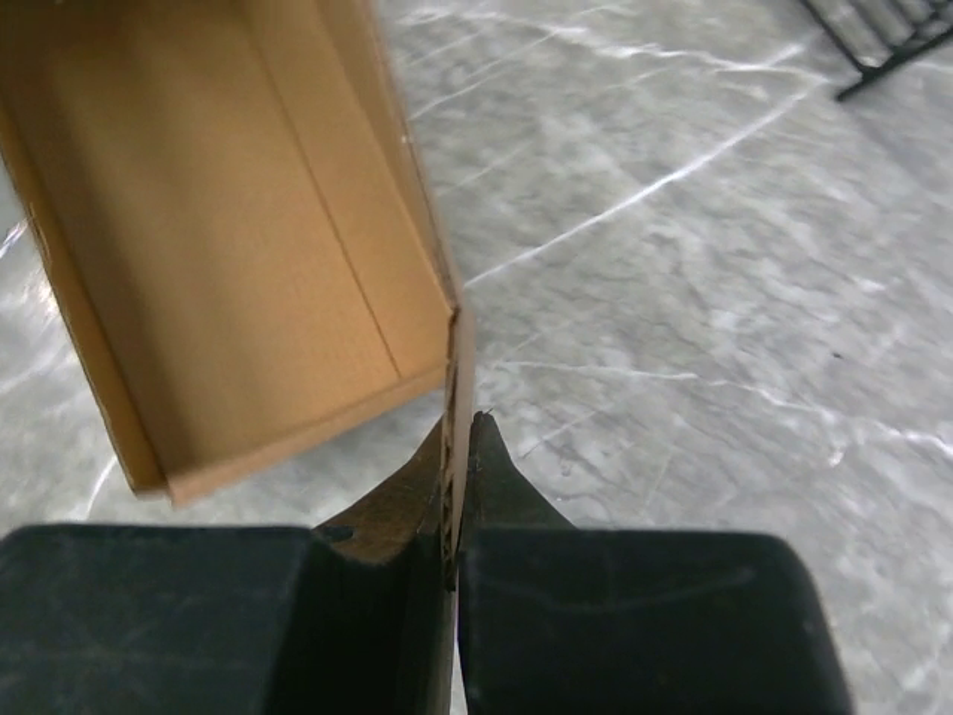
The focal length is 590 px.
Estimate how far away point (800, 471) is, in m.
0.275
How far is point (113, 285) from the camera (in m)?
0.219
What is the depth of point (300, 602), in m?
0.033
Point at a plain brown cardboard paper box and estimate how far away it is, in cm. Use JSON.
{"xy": [210, 152], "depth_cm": 22.9}
